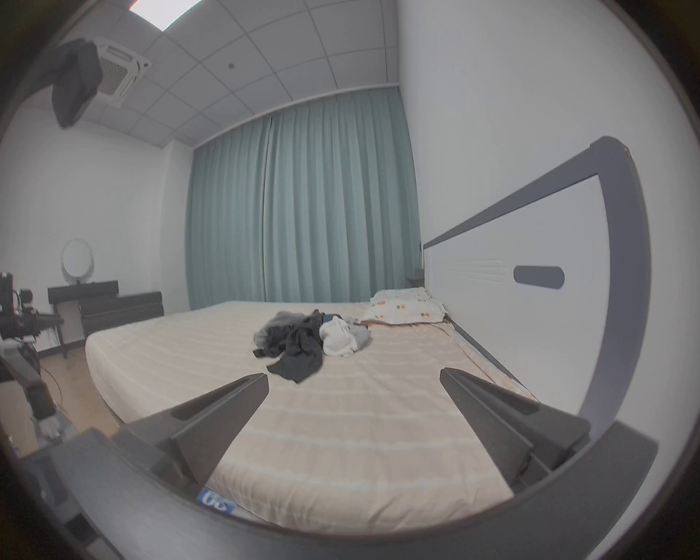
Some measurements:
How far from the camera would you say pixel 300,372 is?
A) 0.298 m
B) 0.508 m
B)
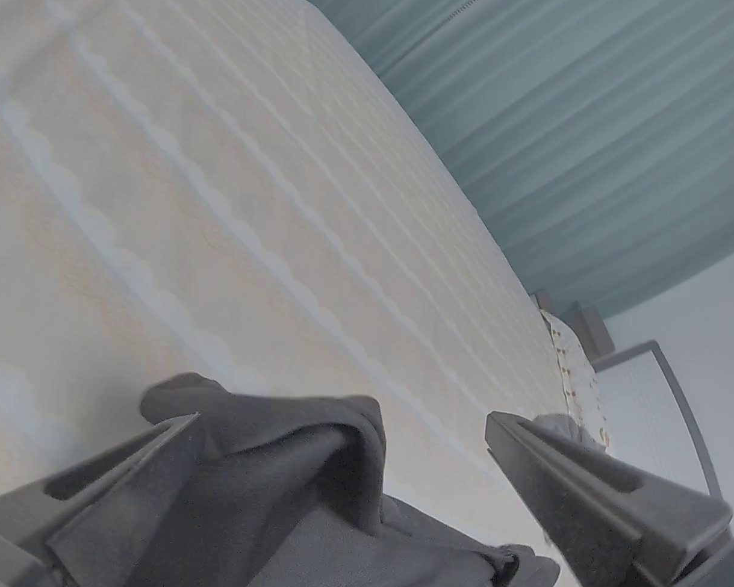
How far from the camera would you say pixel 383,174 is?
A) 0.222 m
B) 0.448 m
B)
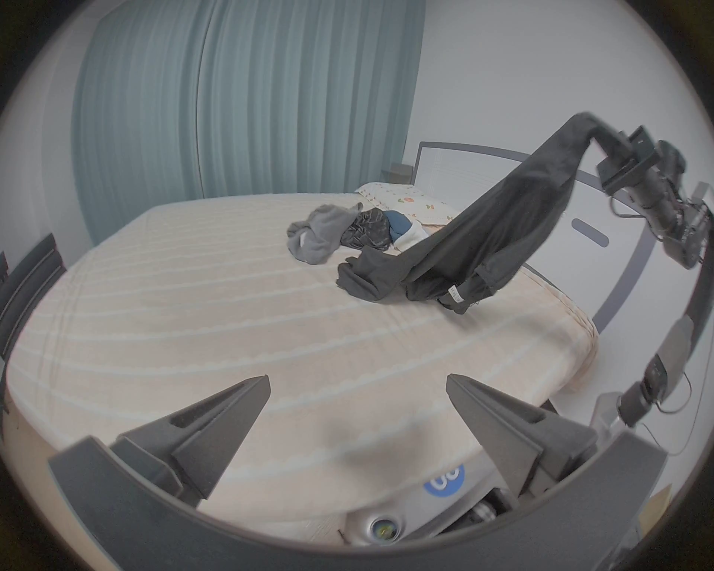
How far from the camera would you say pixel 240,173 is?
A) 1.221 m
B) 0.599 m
A)
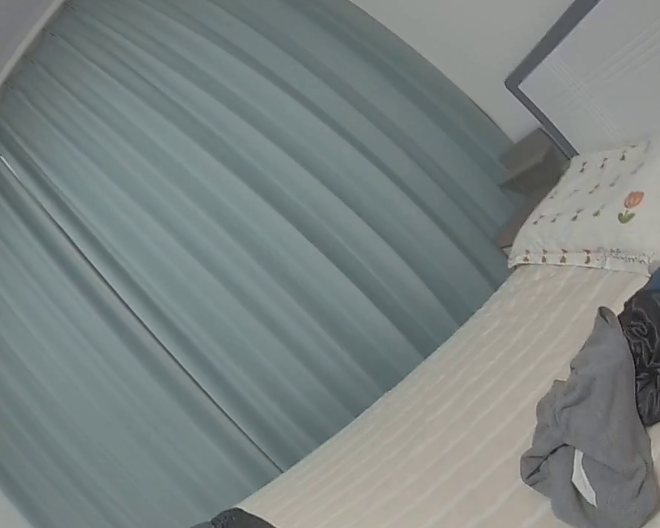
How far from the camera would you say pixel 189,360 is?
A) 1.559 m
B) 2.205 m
A)
